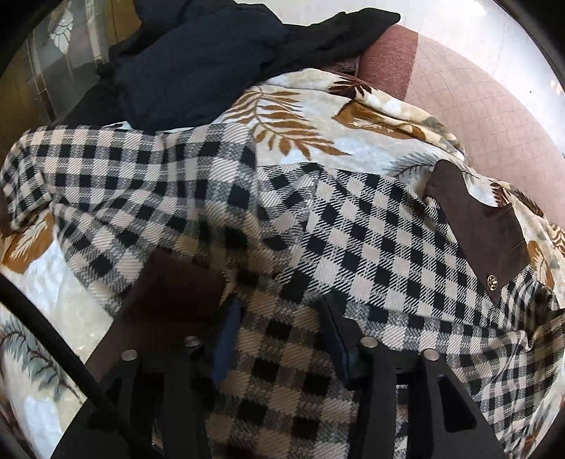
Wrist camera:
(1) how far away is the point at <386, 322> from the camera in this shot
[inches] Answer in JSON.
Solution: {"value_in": 4.6}
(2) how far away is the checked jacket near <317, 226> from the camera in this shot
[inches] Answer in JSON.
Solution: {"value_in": 5.8}
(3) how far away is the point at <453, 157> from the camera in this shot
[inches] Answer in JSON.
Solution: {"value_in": 10.1}
